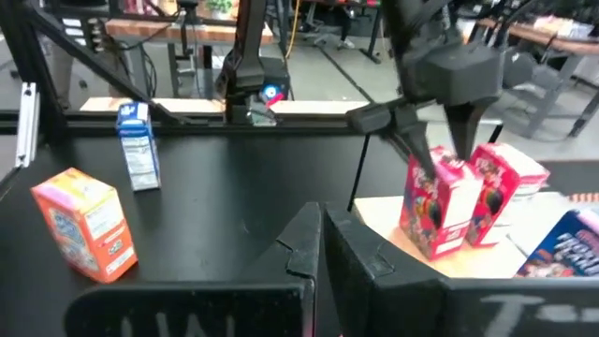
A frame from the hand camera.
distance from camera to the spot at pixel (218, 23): 152 cm
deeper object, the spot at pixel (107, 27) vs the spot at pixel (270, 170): the spot at pixel (107, 27)
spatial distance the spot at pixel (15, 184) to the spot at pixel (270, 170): 41 cm
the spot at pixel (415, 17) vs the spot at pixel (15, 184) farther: the spot at pixel (15, 184)
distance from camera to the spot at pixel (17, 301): 33 cm
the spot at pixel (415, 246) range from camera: 40 cm
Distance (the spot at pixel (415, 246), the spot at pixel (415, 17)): 28 cm
